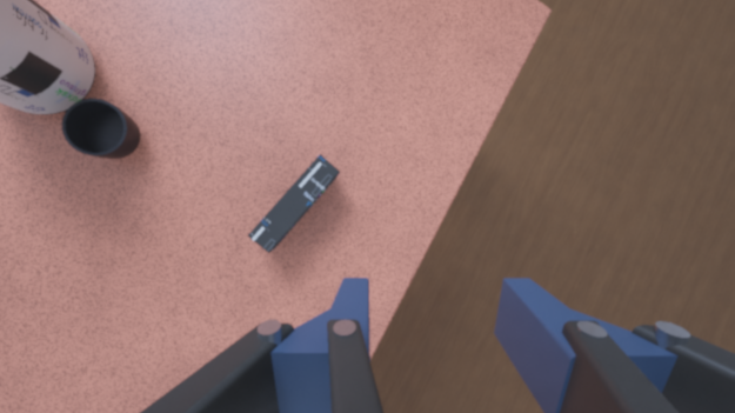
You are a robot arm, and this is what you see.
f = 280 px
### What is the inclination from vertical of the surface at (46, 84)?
approx. 0 deg

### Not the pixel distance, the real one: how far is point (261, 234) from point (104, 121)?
approx. 16 cm

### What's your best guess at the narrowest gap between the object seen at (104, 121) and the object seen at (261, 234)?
approx. 11 cm

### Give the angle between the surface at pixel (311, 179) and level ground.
approx. 0 deg

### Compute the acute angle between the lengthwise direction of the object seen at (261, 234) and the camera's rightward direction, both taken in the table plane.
approx. 50 deg

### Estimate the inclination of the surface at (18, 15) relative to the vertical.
approx. 0 deg

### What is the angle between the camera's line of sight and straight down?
approx. 11 deg

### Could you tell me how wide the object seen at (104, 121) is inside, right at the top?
approx. 4 cm

